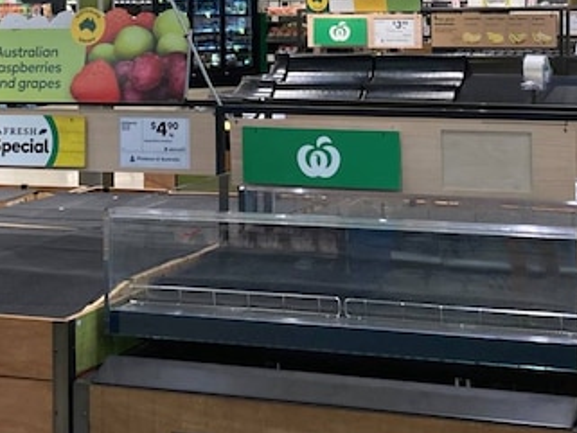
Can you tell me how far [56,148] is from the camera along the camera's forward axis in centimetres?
410

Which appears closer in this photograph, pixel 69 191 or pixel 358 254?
pixel 358 254

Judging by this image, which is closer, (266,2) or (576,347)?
(576,347)

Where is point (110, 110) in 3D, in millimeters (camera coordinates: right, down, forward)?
(-486, -290, 4080)

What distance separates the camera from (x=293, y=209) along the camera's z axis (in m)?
4.28

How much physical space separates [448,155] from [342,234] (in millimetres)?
391

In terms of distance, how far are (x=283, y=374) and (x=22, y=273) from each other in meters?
0.79

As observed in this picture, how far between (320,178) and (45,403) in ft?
3.07

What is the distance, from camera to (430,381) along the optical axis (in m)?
3.57

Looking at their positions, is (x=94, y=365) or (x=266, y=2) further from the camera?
(x=266, y=2)

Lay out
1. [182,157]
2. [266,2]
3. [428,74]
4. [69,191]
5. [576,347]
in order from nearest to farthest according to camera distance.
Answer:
[576,347] < [182,157] < [69,191] < [428,74] < [266,2]

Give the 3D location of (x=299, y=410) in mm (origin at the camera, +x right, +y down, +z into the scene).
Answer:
(22, 421, 3293)

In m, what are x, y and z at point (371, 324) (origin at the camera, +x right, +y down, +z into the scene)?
(0.18, 0.24, 3.43)

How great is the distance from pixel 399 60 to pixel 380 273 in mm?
6102

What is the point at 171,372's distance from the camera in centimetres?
345

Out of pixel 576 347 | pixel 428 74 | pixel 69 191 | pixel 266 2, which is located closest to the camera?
pixel 576 347

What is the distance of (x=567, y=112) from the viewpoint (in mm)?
3706

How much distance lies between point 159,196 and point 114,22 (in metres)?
0.63

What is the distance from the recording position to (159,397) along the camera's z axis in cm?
338

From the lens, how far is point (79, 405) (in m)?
3.42

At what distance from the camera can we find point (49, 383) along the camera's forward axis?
344 centimetres

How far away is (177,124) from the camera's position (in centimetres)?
402

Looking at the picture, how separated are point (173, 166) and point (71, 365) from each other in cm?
77
